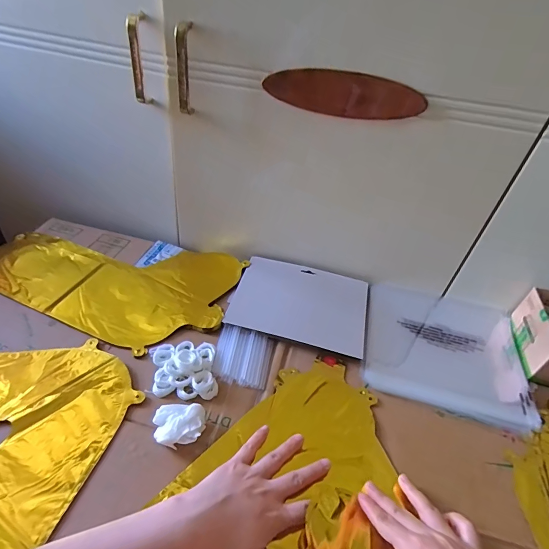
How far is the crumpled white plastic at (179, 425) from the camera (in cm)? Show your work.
Edges: (152, 421), (206, 421)
True size ≈ 5.7 cm
Size in the image = 206 - 152 = 54 px
Focal length ≈ 370 px
Depth = focal length × true size / size in the image = 370 × 5.7 / 54 = 39.1 cm
